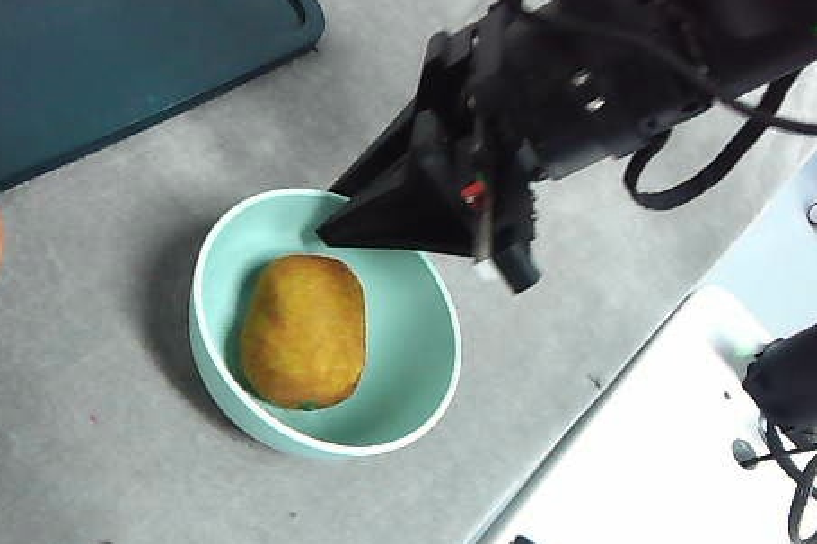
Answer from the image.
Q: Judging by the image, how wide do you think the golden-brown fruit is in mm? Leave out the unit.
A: 52
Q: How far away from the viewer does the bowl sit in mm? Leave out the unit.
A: 359
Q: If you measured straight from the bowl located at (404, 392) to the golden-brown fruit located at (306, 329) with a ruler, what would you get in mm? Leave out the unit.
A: 56
